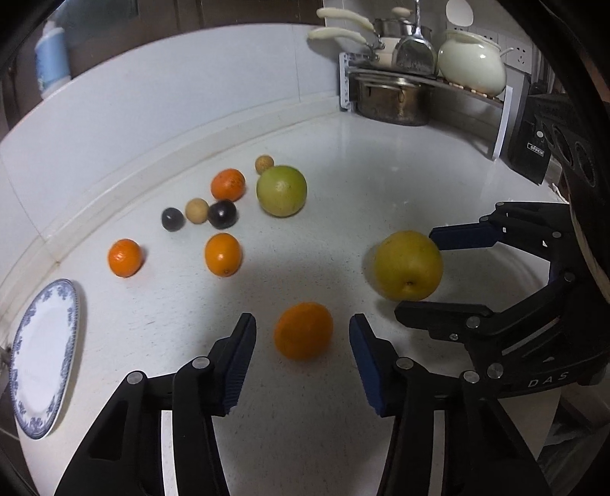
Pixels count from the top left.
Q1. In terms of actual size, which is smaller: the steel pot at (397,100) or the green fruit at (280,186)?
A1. the green fruit

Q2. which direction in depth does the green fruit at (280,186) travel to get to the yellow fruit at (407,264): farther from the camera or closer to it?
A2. closer

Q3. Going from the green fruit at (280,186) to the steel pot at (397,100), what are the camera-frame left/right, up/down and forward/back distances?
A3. 230 millimeters right, 285 millimeters up, 197 millimeters forward

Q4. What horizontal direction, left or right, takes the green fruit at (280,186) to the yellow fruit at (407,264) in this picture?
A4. right

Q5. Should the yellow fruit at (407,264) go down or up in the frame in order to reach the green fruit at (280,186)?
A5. up

